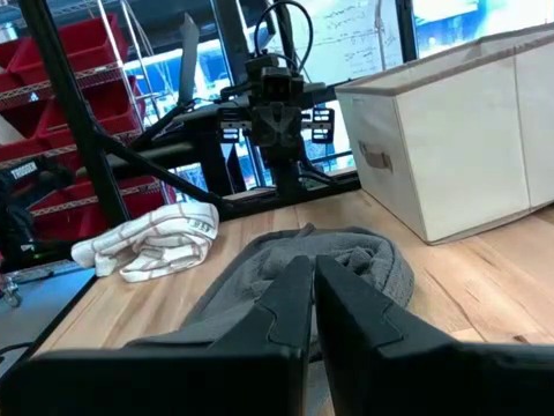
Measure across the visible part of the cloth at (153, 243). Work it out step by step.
Physical span ≈ 25.1 cm
Edge pixels: (82, 266), (217, 224)
Span in pixels = √((217 − 82)² + (266 − 224)²) = 141 px
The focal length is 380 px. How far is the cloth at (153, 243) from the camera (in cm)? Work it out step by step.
Depth = focal length × physical span ÷ span in pixels = 380 × 25.1 ÷ 141 = 67.6 cm
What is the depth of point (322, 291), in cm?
9.0
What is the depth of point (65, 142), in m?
1.10
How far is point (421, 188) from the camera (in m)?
0.45
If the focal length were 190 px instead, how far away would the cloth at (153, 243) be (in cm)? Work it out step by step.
Depth = focal length × physical span ÷ span in pixels = 190 × 25.1 ÷ 141 = 33.8 cm
